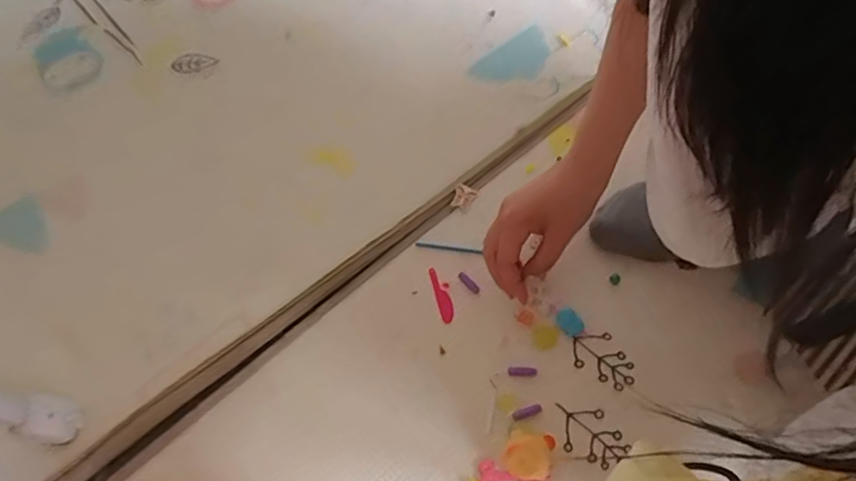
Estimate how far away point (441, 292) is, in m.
0.531
